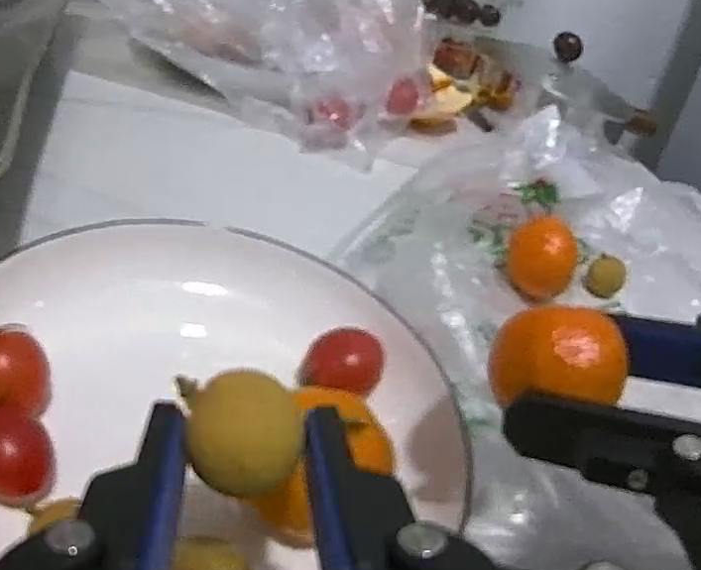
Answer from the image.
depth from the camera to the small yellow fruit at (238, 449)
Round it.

0.11 meters.

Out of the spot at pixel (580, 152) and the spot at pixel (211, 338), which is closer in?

The spot at pixel (211, 338).

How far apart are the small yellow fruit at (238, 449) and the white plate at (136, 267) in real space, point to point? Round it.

0.14 meters.

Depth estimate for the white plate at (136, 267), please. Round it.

0.22 meters.

